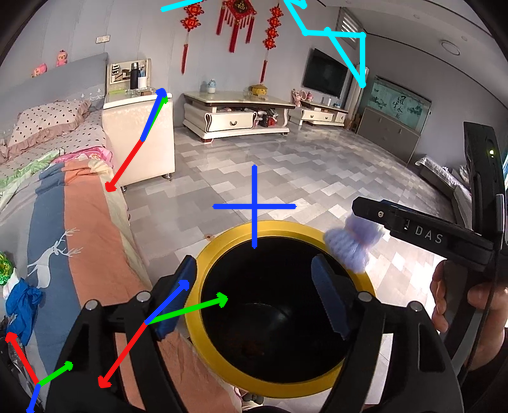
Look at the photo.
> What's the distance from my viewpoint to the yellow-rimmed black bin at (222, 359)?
The depth is 15.6 centimetres.
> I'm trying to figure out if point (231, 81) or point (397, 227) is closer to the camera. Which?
Point (397, 227).
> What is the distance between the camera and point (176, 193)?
Looks like 119.9 centimetres.
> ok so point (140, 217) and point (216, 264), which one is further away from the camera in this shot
Point (140, 217) is further away.
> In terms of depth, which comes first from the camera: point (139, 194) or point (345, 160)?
point (139, 194)
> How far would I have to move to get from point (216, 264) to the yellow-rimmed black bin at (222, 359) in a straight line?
Estimated: 14.0 centimetres.
